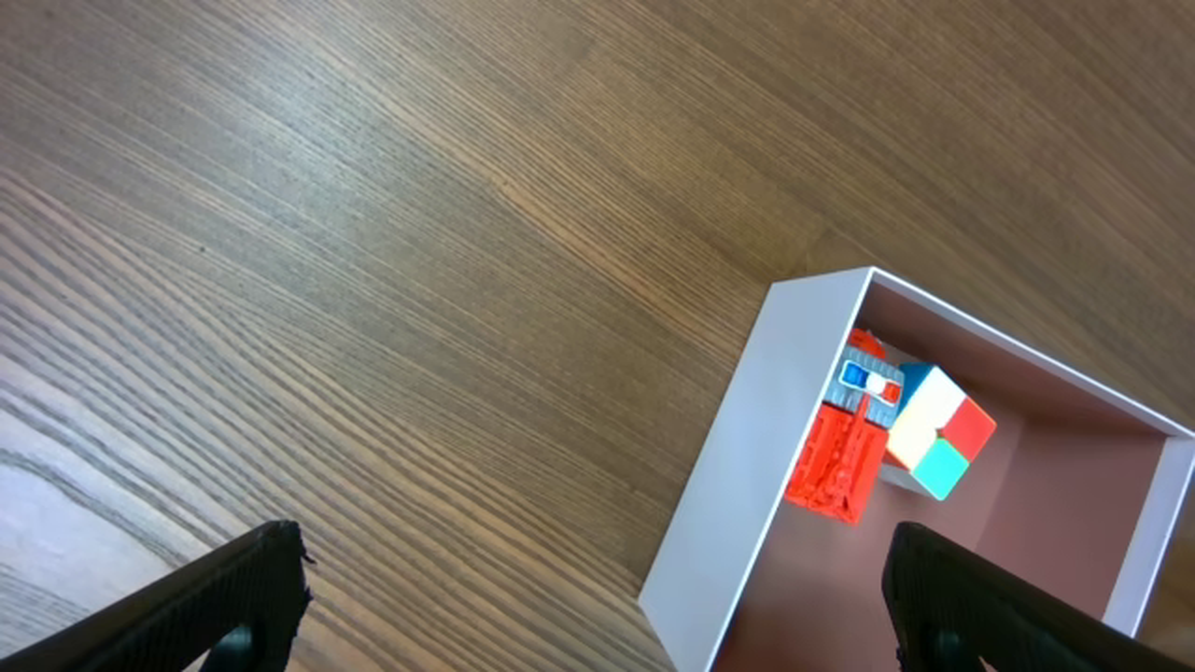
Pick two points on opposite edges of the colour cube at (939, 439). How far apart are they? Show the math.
True size ≈ 5.9 cm
Opposite edges: (930, 494), (950, 380)
Size in pixels = √((950 - 930)² + (494 - 380)²) = 116 px
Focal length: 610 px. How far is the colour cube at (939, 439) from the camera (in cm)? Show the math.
Distance from the camera = focal length × true size / size in pixels = 610 × 5.9 / 116 = 31.0 cm
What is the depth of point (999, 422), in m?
0.364
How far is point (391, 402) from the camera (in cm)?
30.4
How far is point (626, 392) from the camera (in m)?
0.325
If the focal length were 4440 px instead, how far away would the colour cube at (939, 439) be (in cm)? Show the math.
Distance from the camera = focal length × true size / size in pixels = 4440 × 5.9 / 116 = 225.8 cm
